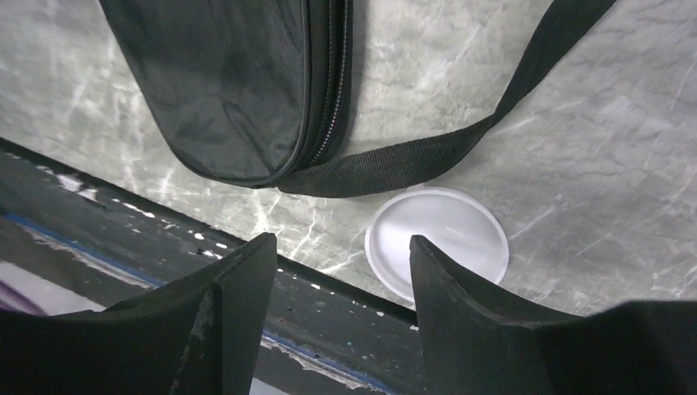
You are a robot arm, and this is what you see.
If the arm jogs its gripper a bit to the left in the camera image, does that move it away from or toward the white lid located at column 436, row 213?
away from
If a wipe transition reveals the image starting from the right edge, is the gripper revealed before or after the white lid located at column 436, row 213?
after
